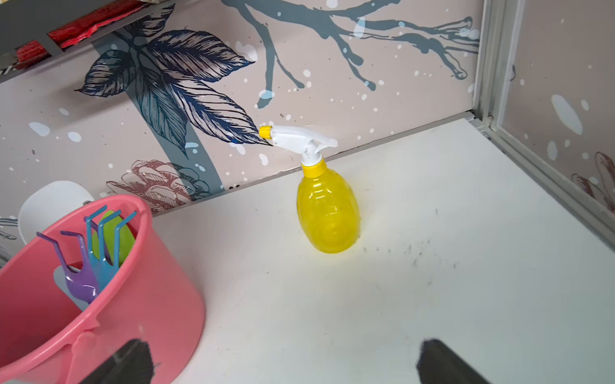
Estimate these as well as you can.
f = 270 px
Query: How far apart are the spot at pixel (359,7) and the spot at pixel (466,219) in real space, point to point, in cm? Tell me briefly.
Result: ~36.9 cm
Query: How far apart are the spot at pixel (87,259) and the spot at pixel (98,113) in real space, point to point, in cm? Tell me briefly.
Result: ~32.2 cm
Query: How far apart are the spot at pixel (397,52) and the spot at pixel (374,378) in real space, point to point, in cm? Tell me briefly.
Result: ~50.5 cm
